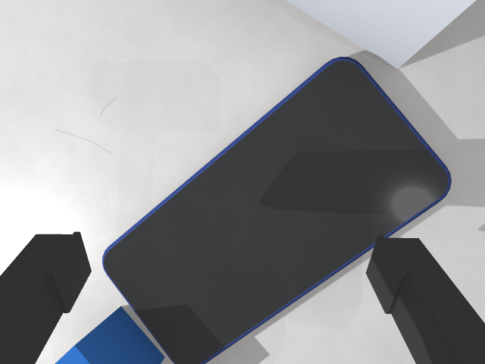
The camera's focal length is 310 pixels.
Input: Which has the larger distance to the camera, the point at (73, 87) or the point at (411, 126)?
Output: the point at (73, 87)
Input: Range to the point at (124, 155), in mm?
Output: 157 mm
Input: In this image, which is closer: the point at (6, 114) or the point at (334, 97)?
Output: the point at (334, 97)
